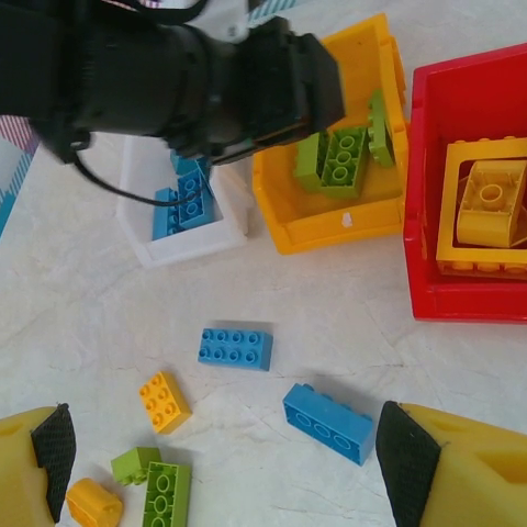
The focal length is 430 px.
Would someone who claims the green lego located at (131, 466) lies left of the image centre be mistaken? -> No
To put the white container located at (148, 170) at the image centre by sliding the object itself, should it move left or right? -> Right
